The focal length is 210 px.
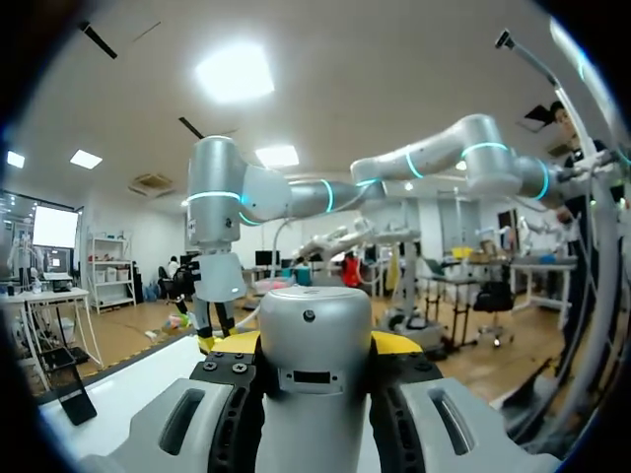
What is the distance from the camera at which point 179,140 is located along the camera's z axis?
213.9cm

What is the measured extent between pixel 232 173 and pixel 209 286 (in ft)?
0.62

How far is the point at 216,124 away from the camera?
2037mm

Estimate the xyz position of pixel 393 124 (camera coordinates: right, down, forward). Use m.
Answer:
(0.962, -1.560, 2.296)

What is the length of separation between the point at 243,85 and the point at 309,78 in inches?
24.65

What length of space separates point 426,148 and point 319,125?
234.1 cm

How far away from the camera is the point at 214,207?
296 mm

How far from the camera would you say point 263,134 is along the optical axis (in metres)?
2.46

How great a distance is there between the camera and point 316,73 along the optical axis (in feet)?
4.81

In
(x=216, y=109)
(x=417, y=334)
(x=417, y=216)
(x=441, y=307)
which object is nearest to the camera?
(x=417, y=334)

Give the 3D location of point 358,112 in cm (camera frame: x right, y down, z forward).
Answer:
(45.3, -155.9, 210.8)

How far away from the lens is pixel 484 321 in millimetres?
1989

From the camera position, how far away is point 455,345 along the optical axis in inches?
65.55

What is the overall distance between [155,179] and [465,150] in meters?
4.63

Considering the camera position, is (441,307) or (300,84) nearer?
(300,84)

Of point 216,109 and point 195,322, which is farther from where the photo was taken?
point 216,109

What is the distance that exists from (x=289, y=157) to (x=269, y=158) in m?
0.32

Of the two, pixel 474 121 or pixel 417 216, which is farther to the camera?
pixel 417 216

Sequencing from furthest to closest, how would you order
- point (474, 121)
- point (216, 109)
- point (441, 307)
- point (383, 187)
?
point (441, 307), point (216, 109), point (383, 187), point (474, 121)

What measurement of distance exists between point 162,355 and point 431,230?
5.71 m

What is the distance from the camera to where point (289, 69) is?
4.560 feet

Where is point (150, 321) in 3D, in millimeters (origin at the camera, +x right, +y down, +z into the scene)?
(-2778, 1277, 2395)

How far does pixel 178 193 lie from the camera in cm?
392.8
